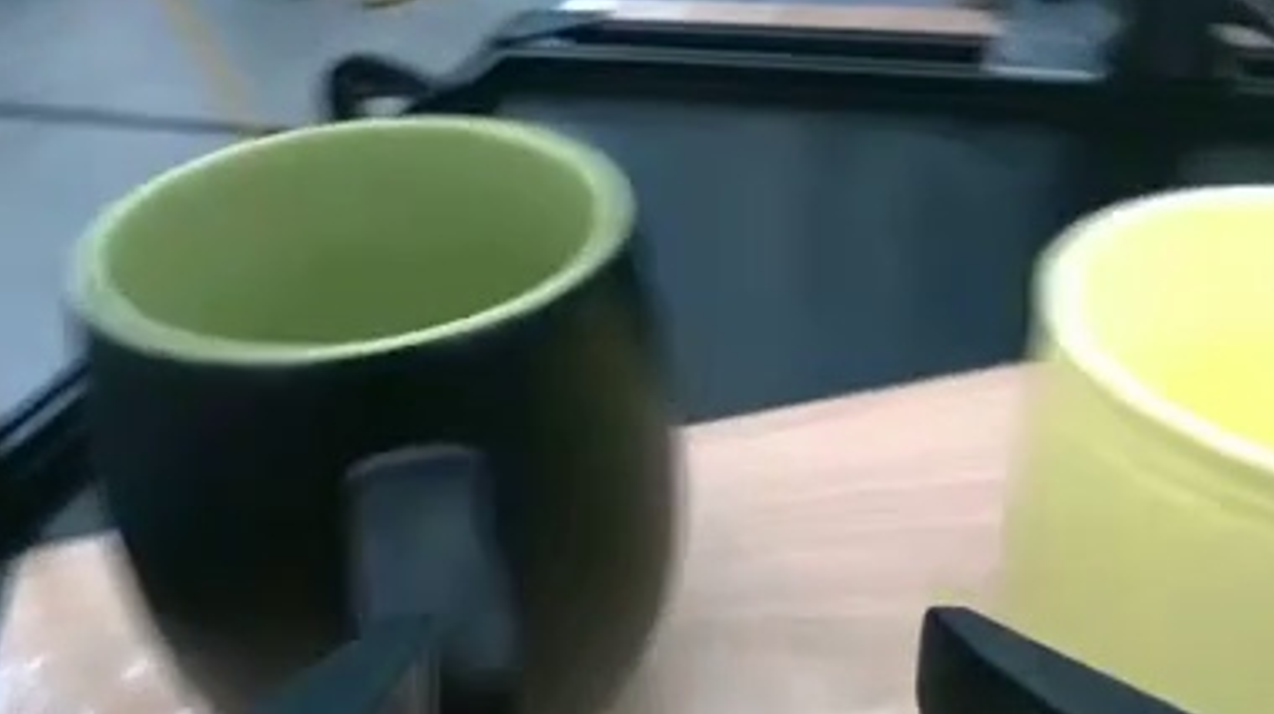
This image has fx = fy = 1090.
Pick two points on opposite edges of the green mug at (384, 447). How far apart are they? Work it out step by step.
Real size ≈ 9.0 cm
Edge pixels: (102, 484), (667, 410)
Size in the image = sqrt((667 - 102)^2 + (484 - 410)^2) = 570 px
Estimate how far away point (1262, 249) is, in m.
0.191
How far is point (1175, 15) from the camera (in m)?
0.530
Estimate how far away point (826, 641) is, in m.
0.239
